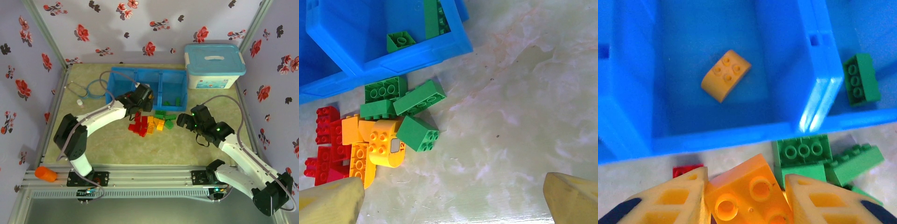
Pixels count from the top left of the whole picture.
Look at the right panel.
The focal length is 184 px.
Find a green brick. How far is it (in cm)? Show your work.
Pixel: (862, 80)
Edges: (854, 55), (865, 102)
Span in pixels = √((865 - 854)² + (102 - 55)²) = 48 px
Actual span ≈ 6.2 cm
Distance = focal length × actual span / span in pixels = 184 × 6.2 / 48 = 23.8 cm
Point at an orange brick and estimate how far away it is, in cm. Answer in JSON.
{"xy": [751, 198], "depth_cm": 8.0}
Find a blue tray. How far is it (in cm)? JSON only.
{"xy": [714, 138], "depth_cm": 16.4}
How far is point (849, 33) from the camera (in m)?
0.28
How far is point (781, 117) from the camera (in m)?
0.21
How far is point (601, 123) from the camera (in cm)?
11.8
